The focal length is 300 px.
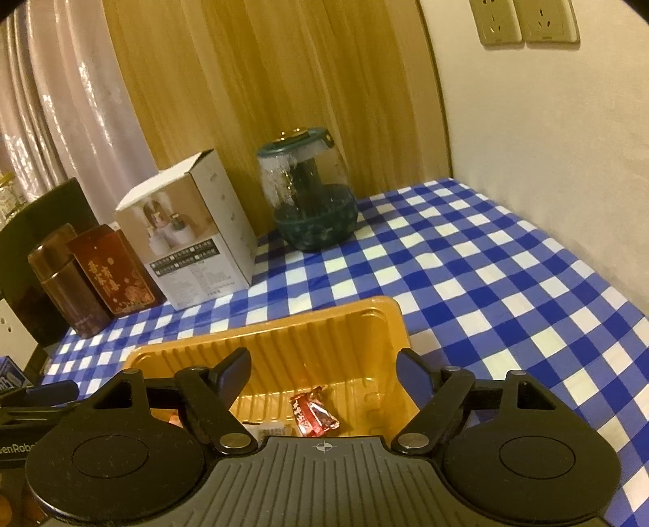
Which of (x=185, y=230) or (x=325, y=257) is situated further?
(x=325, y=257)

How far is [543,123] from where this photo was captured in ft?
0.844

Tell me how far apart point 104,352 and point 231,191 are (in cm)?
33.7

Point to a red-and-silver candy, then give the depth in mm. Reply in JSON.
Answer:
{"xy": [312, 414], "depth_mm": 223}

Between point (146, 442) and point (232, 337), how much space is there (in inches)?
7.93

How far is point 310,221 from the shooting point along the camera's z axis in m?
0.400

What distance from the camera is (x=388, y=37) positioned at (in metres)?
0.375

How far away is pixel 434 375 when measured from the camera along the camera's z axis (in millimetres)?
93

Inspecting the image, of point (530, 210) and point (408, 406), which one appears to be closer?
point (408, 406)

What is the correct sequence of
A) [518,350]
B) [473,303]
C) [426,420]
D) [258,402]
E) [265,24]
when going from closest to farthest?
1. [426,420]
2. [518,350]
3. [258,402]
4. [473,303]
5. [265,24]

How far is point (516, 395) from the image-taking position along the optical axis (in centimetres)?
6.8

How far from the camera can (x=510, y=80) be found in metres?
0.273

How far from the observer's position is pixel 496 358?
226 millimetres

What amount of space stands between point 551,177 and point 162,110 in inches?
22.39

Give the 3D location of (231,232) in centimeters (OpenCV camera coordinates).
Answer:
(-12.8, -6.5, 40.1)

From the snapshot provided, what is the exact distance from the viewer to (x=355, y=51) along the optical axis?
1.260 feet

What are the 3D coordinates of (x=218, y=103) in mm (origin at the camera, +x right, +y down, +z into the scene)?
(-165, -276, 395)

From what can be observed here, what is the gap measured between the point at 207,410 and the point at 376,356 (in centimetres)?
18.3
